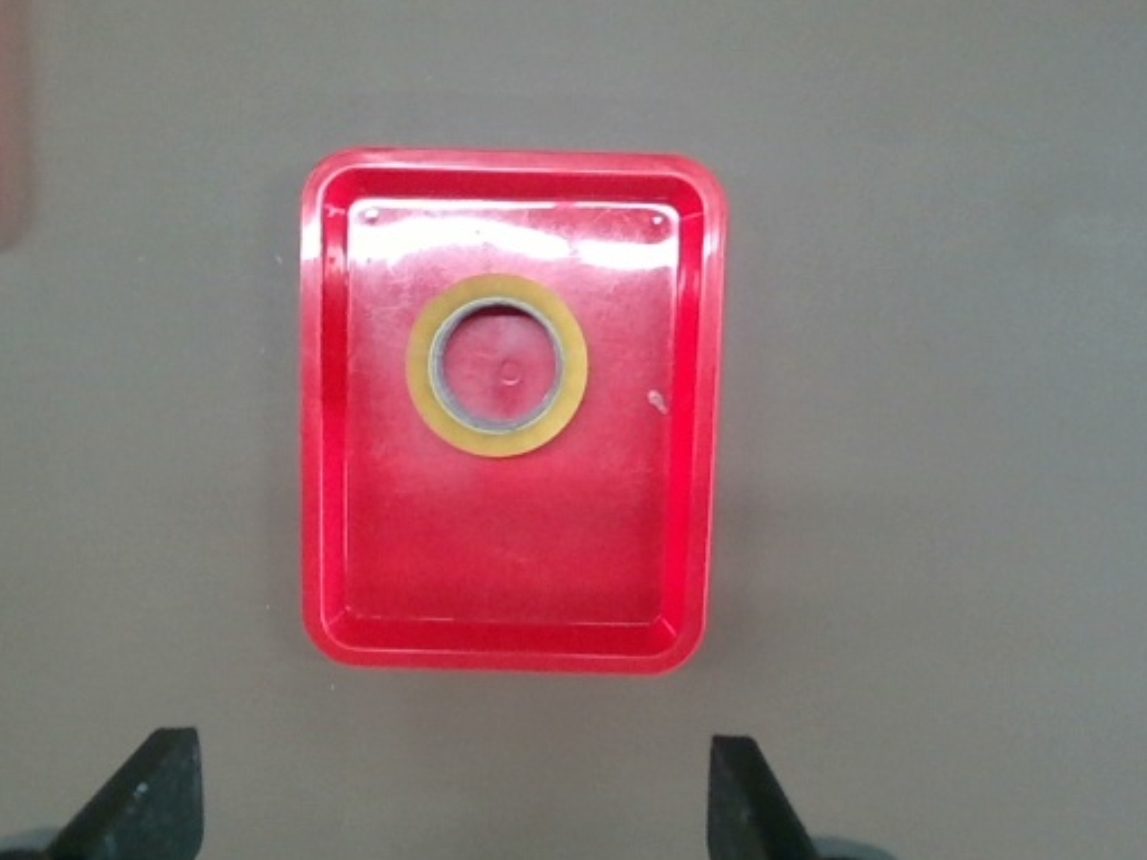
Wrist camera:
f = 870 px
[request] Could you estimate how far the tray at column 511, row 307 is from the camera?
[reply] 22.6 inches
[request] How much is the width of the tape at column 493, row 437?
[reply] 4.4 inches
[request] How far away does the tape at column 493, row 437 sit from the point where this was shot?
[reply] 21.2 inches
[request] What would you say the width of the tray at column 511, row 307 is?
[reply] 10.4 inches
